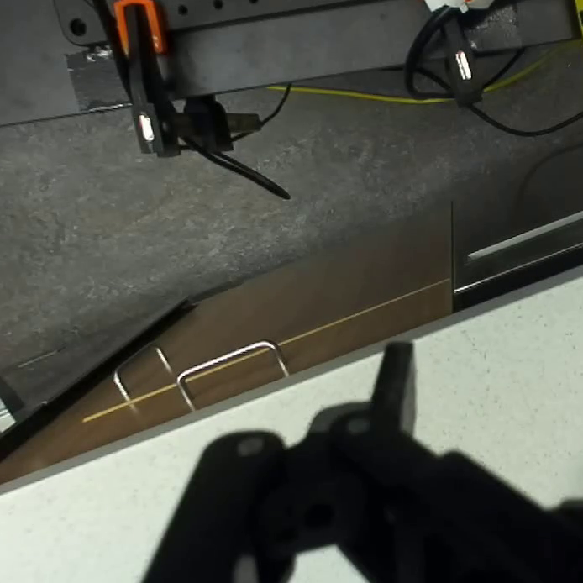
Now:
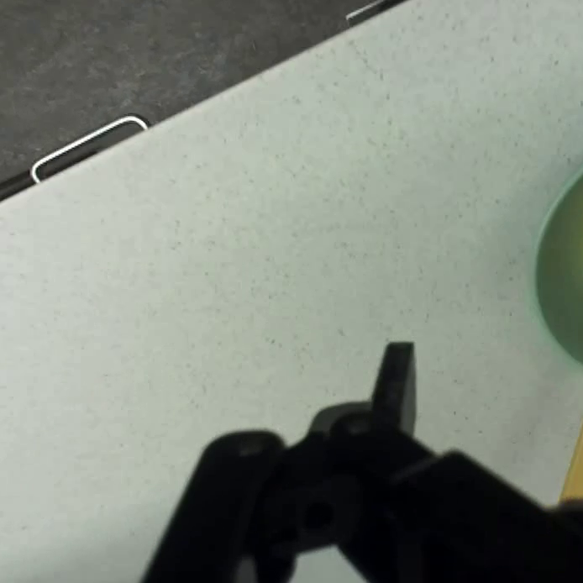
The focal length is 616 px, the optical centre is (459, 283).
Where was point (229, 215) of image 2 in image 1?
hidden
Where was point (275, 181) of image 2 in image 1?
hidden
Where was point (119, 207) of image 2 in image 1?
hidden
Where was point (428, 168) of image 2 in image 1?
[515, 424]
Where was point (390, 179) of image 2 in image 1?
[483, 431]
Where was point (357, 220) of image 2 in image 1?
hidden
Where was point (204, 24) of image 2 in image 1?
[290, 191]
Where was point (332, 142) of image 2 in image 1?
[439, 401]
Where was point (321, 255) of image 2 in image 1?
hidden
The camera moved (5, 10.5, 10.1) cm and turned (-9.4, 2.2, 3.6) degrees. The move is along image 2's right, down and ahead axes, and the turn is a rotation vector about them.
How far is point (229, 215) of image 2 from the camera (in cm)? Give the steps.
In image 1: hidden, so can't triangulate
Depth ≈ 41.0 cm
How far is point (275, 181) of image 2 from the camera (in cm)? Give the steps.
In image 1: hidden, so can't triangulate
Depth ≈ 40.3 cm
